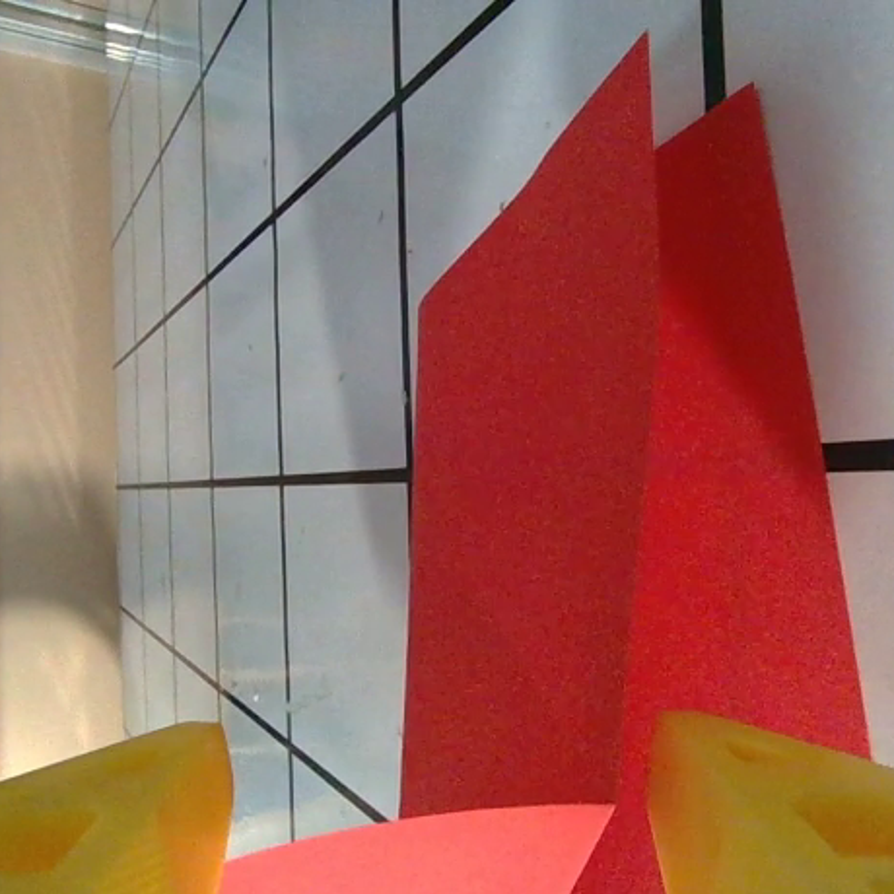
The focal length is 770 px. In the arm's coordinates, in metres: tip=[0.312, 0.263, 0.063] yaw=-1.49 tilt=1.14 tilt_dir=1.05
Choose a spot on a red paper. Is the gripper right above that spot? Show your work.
Red paper: pixel (537, 348)
Spot straight below the gripper: (688, 711)
Error right in the image: about -0.032 m
Error up in the image: about 0.062 m
Image right, in the arm's axes = (cos(yaw), sin(yaw)) = (cos(-1.49), sin(-1.49)) = (0.081, -0.997)
Image up, in the arm's axes = (-sin(yaw), cos(yaw)) = (0.997, 0.081)
Move = error right * image right + error up * image up = -0.032 * (0.081, -0.997) + 0.062 * (0.997, 0.081) = (0.059, 0.037) m
Target = tip + move = (0.312, 0.263) + (0.059, 0.037) = (0.371, 0.300) m
Length of the move = sqrt(0.059^2 + 0.037^2) = 0.070 m
Lined up (within 0.02 m)? 0.070 >= 0.02, so no
